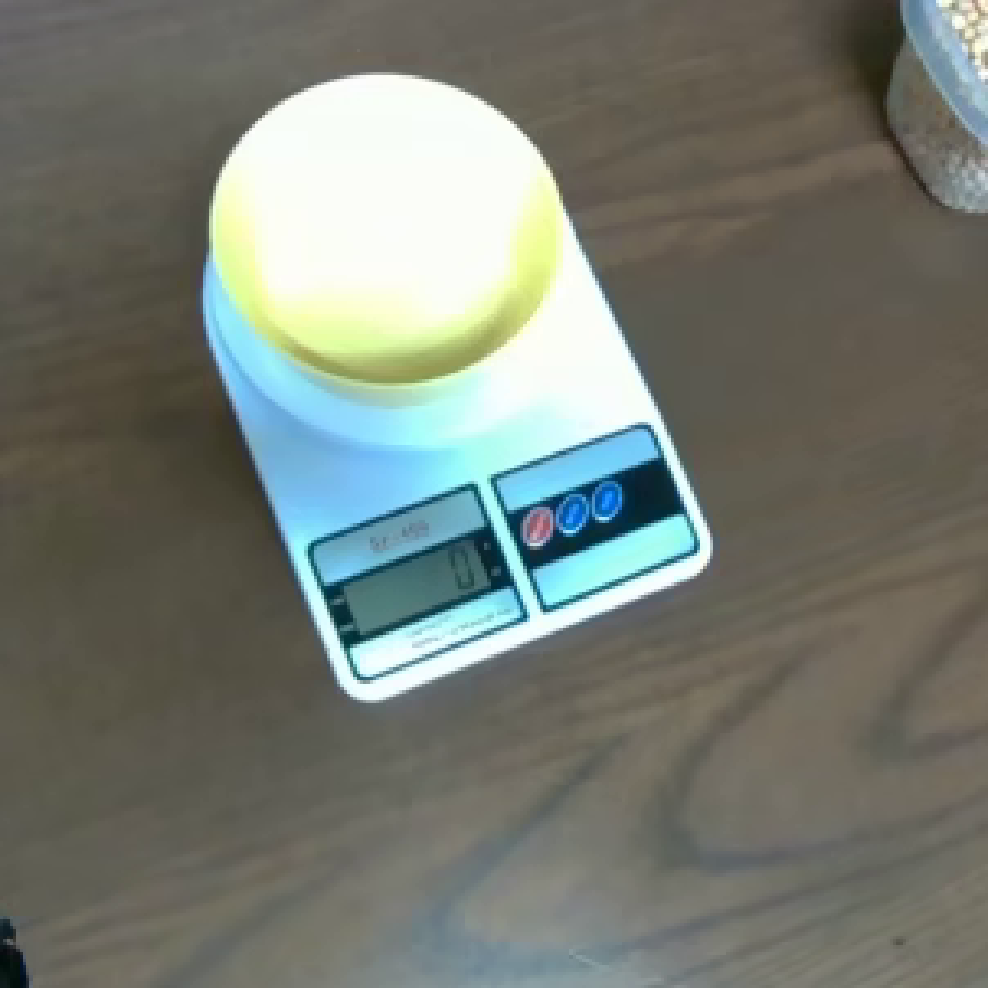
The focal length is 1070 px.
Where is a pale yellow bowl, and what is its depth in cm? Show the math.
Position in the image: (381, 197)
Edge pixels: (271, 112), (502, 344)
Size in pixels = sqrt((502 - 271)^2 + (344 - 112)^2) = 327 px
Real size ≈ 11.1 cm
Distance from the camera = focal length * real size / size in pixels = 1070 * 11.1 / 327 = 36.3 cm
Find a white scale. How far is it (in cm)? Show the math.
Position in the image: (485, 508)
Edge pixels: (270, 492), (630, 352)
Size in pixels = sqrt((630 - 270)^2 + (492 - 352)^2) = 386 px
Real size ≈ 14.9 cm
Distance from the camera = focal length * real size / size in pixels = 1070 * 14.9 / 386 = 41.3 cm
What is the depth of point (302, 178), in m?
0.382
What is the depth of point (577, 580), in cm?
40.2
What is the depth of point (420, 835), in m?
0.386
